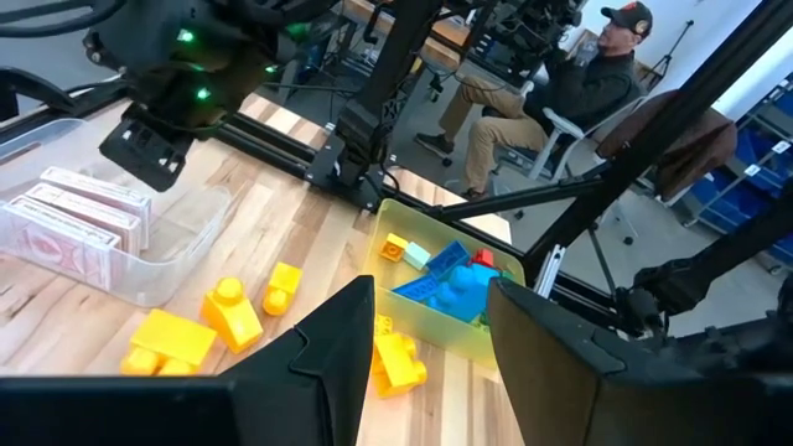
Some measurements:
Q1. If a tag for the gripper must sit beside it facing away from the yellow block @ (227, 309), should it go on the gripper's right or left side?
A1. right

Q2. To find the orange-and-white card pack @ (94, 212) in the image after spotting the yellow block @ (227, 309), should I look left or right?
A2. left

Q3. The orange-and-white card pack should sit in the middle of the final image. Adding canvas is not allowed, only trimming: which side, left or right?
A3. right

